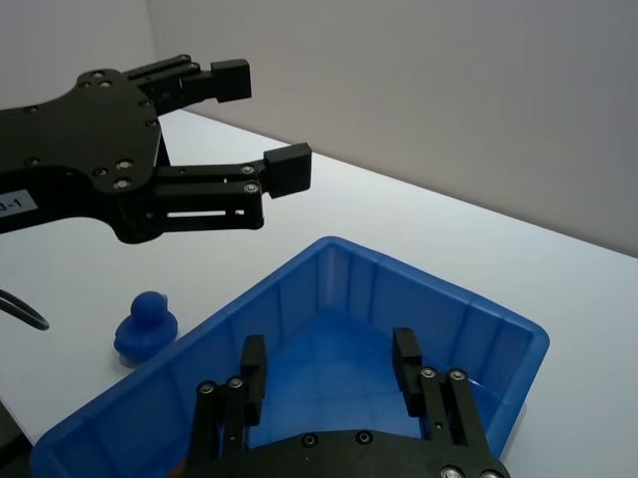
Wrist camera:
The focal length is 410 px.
Question: Need the closer of point (272,28) and the dark blue doll at (146,327) to the camera. Return JSON.
Answer: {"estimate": "dark blue doll at (146,327)"}

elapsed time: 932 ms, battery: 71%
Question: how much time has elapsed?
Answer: 932 ms

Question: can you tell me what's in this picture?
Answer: two black robot grippers are over a white table with a blue plastic bin and a small rounded blue object beside it.

Question: Depth-wise, point (562,127) or point (147,378): which comes first? Return JSON.
Answer: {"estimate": "point (147,378)"}

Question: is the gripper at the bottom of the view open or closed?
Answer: it's open, with a wide gap between its fingers.

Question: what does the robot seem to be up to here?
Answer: it looks like two robot arms are working around a bin, maybe to put a small blue toy in it.

Question: Point (273,309) — depth? Use cm. A rough figure will do. Return JSON.
Answer: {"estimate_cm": 30}

